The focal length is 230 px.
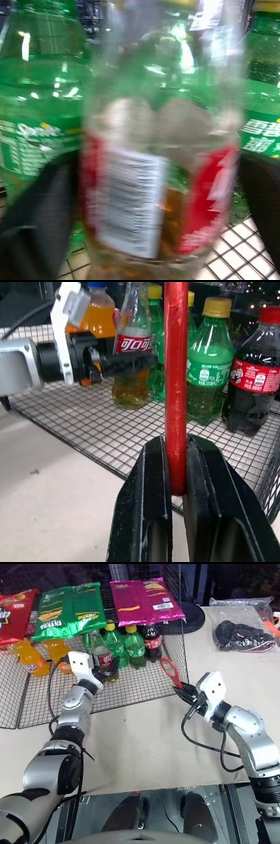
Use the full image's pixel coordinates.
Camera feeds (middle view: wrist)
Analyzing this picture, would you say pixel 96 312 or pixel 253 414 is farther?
pixel 96 312

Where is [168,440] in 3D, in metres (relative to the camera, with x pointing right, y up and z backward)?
(0.010, -0.007, -0.082)

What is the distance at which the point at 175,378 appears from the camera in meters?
0.079

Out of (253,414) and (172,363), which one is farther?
(253,414)

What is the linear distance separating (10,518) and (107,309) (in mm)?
327

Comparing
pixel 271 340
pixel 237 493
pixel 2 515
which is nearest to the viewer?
pixel 237 493

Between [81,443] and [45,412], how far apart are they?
0.087 m

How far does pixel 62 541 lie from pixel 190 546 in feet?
0.480

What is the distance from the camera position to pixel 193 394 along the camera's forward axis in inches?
11.96

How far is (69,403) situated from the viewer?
34.8 centimetres

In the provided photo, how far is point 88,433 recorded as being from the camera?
293mm

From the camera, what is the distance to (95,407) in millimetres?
345

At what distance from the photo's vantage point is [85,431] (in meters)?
0.295

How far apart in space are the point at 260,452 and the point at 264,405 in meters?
0.059

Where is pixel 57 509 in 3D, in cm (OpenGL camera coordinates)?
(-7.2, -7.6, -20.3)

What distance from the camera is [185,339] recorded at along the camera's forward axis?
7.8 cm

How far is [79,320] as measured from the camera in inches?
10.09
